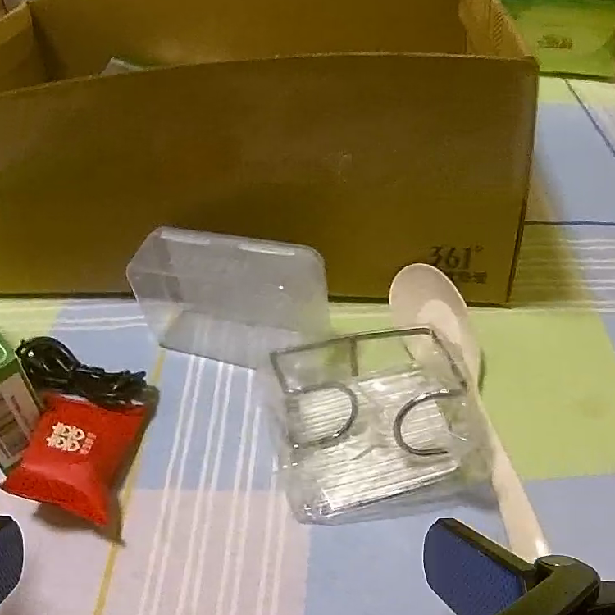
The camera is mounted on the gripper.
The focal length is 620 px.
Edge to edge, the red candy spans 4.1 cm.
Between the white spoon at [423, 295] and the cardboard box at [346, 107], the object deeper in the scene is the white spoon.
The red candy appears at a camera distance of 24.2 cm.
